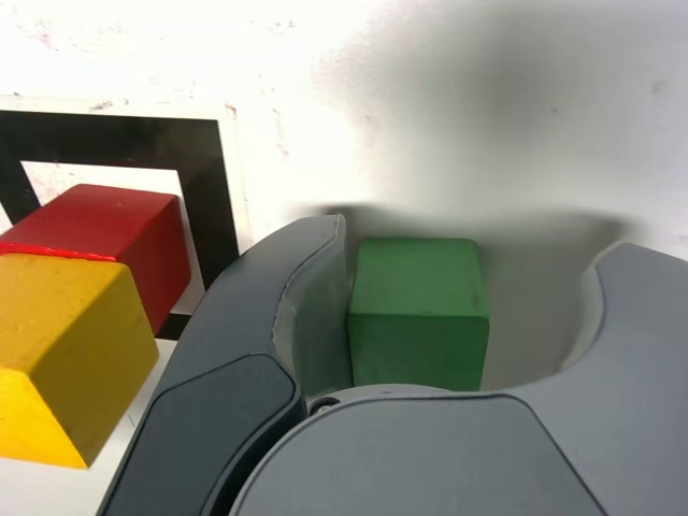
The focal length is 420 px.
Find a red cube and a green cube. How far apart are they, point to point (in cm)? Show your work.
Red cube: pixel (106, 230), depth ≈ 13.1 cm
Green cube: pixel (417, 311), depth ≈ 11.7 cm
Offset in the image plane ≈ 9.8 cm
Depth offset = 13.1 − 11.7 = 1.4 cm
Total distance = √(offset in the image plane² + depth offset²) = √(9.8² + 1.4²) = 9.9 cm
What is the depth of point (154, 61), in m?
0.126
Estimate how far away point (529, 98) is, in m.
0.117
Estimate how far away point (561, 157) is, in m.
0.126
